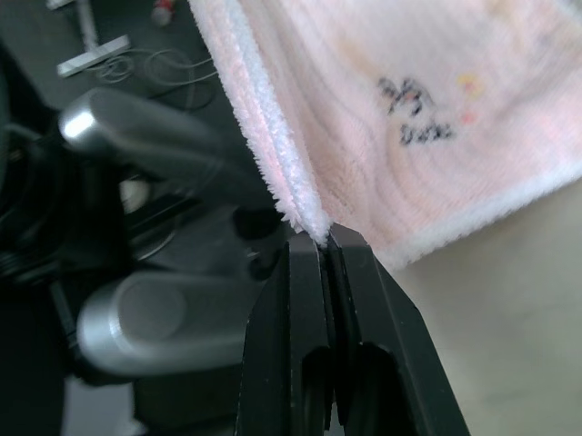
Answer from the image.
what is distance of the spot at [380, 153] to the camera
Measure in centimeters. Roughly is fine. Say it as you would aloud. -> fourteen centimetres
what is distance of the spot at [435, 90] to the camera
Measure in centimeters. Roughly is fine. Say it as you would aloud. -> sixteen centimetres
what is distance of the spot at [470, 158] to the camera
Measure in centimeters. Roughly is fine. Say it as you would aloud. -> fifteen centimetres
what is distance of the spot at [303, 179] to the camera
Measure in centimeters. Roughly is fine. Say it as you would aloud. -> nine centimetres
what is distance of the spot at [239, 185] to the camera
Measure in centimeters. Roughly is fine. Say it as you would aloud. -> fifty-three centimetres
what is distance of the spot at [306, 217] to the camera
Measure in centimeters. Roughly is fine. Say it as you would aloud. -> nine centimetres
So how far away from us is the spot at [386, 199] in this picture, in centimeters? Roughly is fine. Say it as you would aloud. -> thirteen centimetres
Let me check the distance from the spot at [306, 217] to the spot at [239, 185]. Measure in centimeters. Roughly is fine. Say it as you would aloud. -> forty-five centimetres
